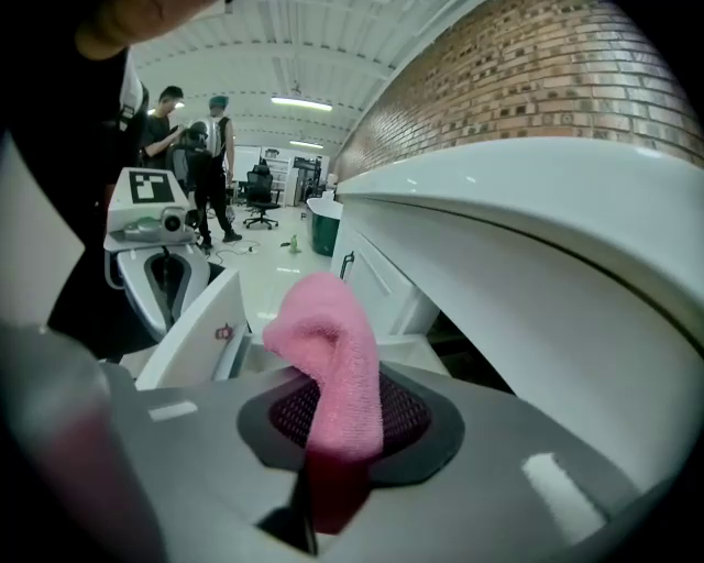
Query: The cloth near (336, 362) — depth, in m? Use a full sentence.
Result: Measured from the camera, the cloth near (336, 362) is 0.07 m away.
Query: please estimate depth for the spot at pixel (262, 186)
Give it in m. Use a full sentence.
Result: The distance from the camera to the spot at pixel (262, 186) comes out to 2.54 m.
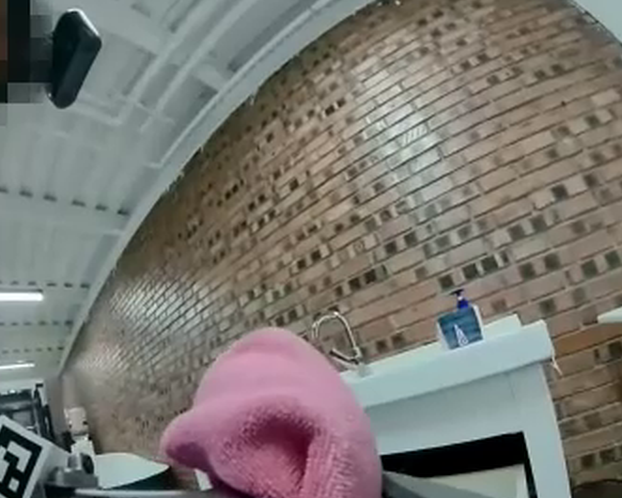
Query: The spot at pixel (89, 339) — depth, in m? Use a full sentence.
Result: Measured from the camera, the spot at pixel (89, 339) is 3.28 m away.
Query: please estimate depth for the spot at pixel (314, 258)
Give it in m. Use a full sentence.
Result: The distance from the camera to the spot at pixel (314, 258) comes out to 1.17 m.
